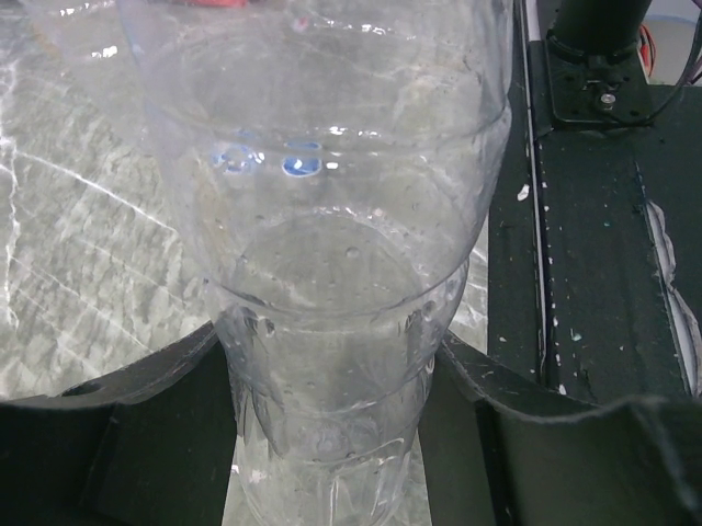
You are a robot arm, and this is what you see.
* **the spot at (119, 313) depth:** 27.7 centimeters
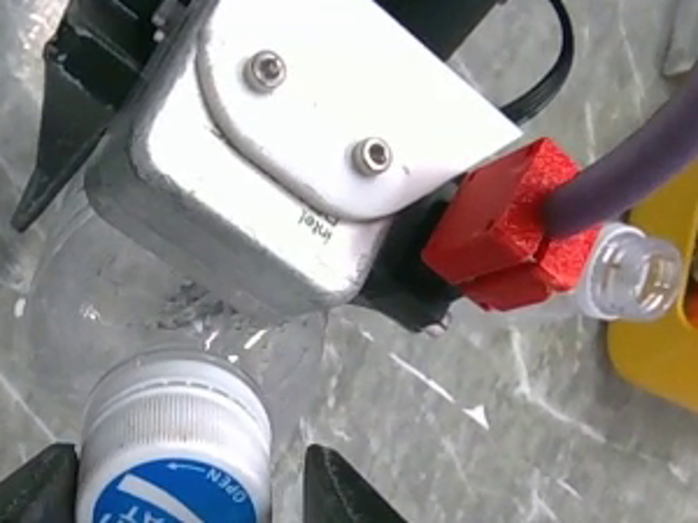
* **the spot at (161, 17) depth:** 19.2 centimeters
